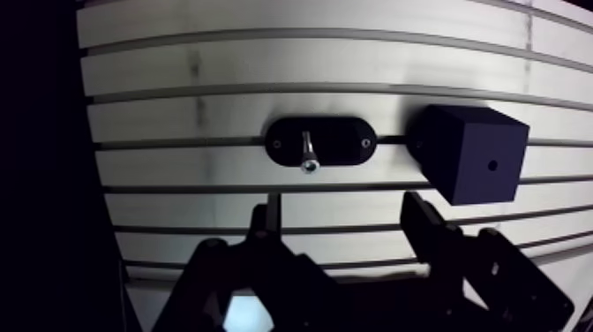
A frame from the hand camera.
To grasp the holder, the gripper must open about four centimetres.
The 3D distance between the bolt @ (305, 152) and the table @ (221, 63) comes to eleven centimetres.
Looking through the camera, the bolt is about twenty-seven centimetres away.
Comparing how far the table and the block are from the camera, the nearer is the block.
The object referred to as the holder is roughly ten centimetres long.
